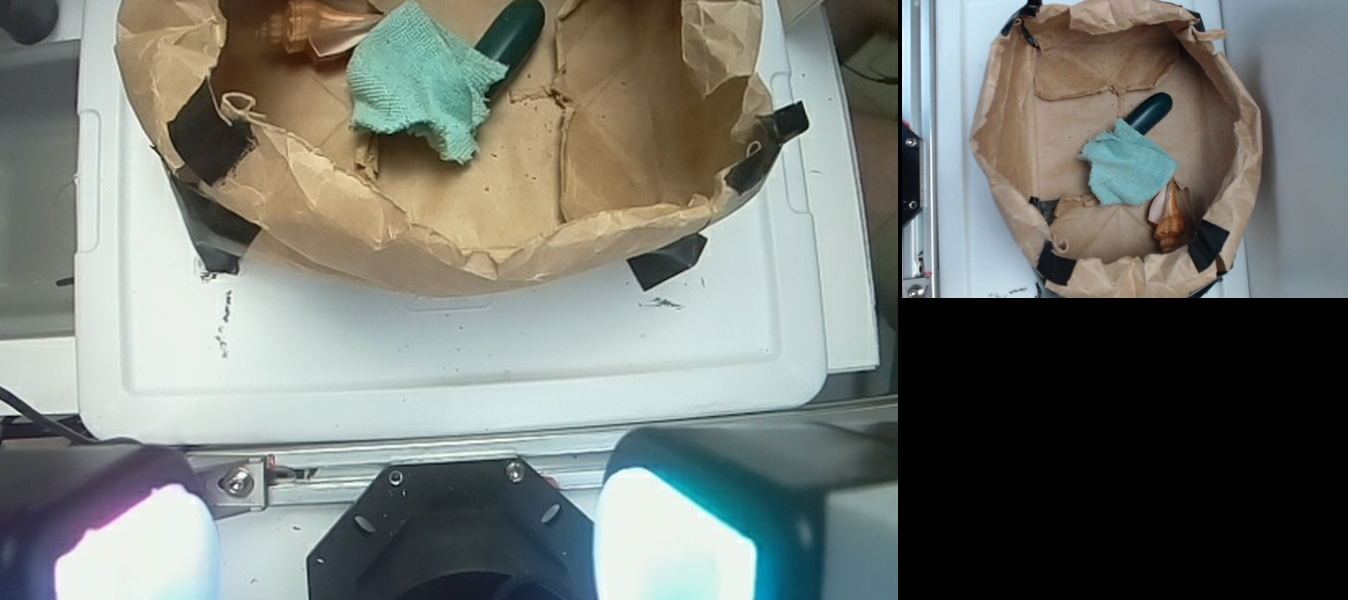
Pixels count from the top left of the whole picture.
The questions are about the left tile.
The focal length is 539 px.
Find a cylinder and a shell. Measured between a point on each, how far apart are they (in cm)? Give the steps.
Cylinder: pixel (513, 30), depth ≈ 27.7 cm
Shell: pixel (310, 27), depth ≈ 27.5 cm
Offset across the image ≈ 10.6 cm
Depth offset = 27.7 - 27.5 = 0.2 cm
Straight-line distance = √(offset across the image² + depth offset²) = √(10.6² + 0.2²) = 10.6 cm
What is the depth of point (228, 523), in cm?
31.1
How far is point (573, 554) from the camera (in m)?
0.256
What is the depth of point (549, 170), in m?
0.293
